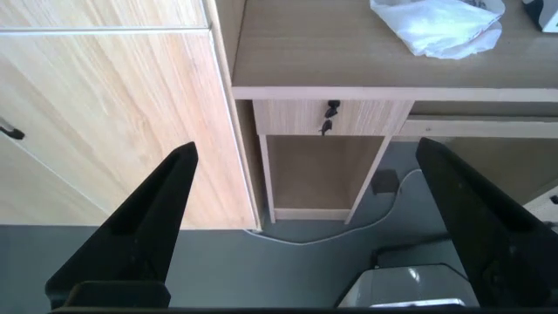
distance camera to the bag seen at (441, 25):
470 millimetres
the point at (96, 261) camera range:
74 millimetres
the point at (305, 120) to the bag seen at (441, 25) dist:
274 millimetres
shallower of the point at (21, 203) and the point at (464, 23):
the point at (464, 23)
the point at (469, 72) or the point at (345, 262) farther away:
the point at (345, 262)
the point at (305, 120) compared to the point at (52, 221), nearer:
the point at (305, 120)
